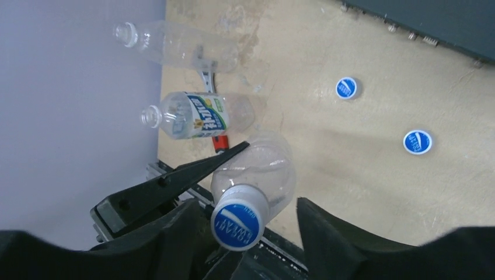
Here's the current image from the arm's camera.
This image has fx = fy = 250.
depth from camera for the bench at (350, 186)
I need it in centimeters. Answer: 37 cm
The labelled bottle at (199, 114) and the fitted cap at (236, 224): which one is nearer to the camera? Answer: the fitted cap
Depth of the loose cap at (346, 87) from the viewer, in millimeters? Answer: 339 mm
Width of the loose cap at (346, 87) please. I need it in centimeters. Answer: 3 cm
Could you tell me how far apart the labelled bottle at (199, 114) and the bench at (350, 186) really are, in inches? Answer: 10 in
